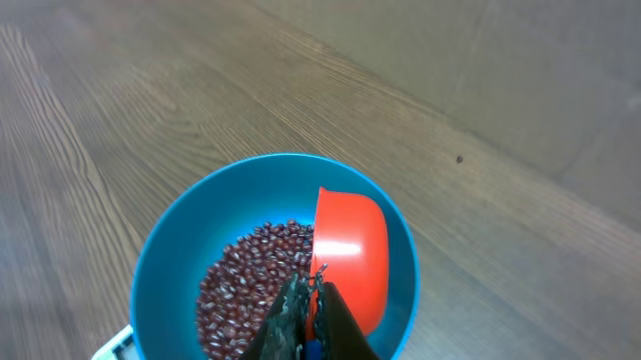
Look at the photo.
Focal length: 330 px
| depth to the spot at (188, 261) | 23.5 cm |
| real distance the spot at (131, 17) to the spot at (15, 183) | 41.0 cm |
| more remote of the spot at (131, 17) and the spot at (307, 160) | the spot at (131, 17) |
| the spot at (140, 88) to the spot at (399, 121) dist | 37.8 cm |
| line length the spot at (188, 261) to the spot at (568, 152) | 36.7 cm |
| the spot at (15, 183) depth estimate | 37.2 cm |
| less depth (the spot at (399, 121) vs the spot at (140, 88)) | the spot at (399, 121) |
